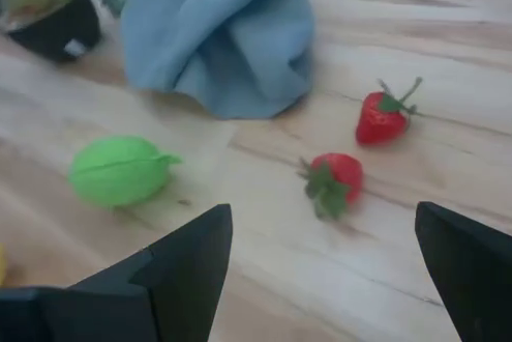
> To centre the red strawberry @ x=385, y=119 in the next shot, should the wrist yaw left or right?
right
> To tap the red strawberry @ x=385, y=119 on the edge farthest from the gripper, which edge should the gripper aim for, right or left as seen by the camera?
right
